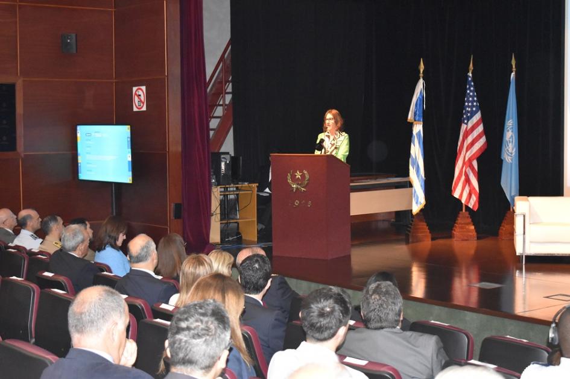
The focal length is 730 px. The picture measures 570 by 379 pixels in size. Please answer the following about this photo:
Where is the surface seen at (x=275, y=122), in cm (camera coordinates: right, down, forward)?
(-15, -113, 1223)

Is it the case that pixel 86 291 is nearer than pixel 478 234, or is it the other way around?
pixel 86 291

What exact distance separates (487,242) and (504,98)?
2301 mm

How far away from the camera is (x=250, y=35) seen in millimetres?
11891

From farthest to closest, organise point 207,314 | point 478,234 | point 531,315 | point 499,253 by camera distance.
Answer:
1. point 478,234
2. point 499,253
3. point 531,315
4. point 207,314

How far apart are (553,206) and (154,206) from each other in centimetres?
456

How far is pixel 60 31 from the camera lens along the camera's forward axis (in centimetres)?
870

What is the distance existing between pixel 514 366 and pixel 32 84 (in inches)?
274

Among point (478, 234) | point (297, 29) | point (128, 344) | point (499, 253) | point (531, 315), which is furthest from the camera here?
point (297, 29)

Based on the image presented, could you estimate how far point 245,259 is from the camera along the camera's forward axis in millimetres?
3975

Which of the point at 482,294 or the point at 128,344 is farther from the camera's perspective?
the point at 482,294

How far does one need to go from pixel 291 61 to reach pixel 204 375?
10.4m

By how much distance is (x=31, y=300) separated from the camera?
12.2ft

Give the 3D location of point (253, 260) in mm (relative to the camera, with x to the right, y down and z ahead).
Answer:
(-170, 386, 3949)

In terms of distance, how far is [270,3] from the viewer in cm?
1200

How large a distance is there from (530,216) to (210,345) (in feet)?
21.8

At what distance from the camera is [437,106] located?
1129 centimetres

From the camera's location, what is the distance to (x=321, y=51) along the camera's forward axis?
12547 mm

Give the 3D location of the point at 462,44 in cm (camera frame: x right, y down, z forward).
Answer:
(263, -215, 1081)

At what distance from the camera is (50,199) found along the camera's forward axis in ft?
28.7

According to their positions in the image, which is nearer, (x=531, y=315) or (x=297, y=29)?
(x=531, y=315)

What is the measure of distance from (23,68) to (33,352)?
6683 mm

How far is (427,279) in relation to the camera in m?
6.53
